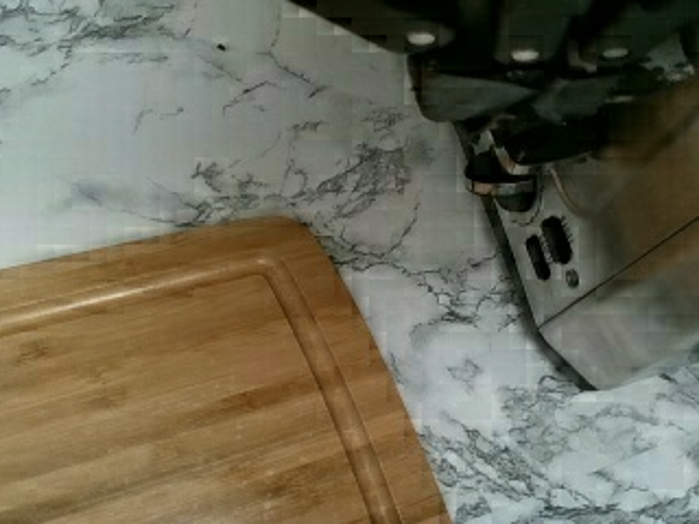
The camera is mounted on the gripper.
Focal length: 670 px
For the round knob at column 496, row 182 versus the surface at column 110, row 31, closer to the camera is the round knob at column 496, row 182.
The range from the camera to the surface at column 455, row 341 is 27.3 centimeters.
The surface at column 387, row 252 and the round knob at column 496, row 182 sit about 6.9 centimeters from each other.
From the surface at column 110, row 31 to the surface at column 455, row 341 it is 20.2 centimeters.
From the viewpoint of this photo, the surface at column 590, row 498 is 25.7 centimeters away.
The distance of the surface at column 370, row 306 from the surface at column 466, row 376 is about 4.7 centimeters.
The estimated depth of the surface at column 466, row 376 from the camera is 26.8 centimeters.
